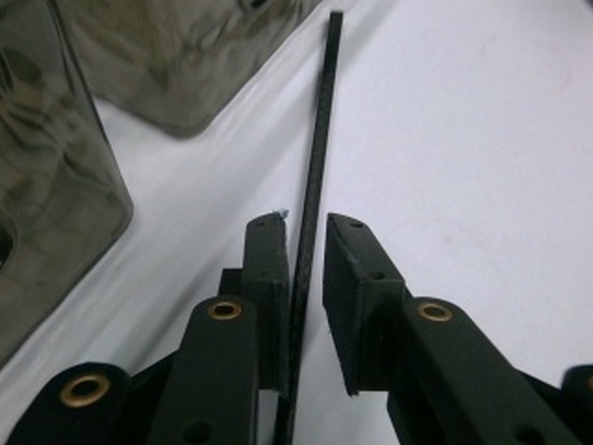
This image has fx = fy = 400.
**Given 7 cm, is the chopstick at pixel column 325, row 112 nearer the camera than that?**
No

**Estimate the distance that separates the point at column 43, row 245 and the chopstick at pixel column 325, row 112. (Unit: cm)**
10.9 cm

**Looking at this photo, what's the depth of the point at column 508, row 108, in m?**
0.173 m

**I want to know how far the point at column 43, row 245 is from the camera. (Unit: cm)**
9.4 cm

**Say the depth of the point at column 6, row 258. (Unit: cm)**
8.5 cm

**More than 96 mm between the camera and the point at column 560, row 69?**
Yes

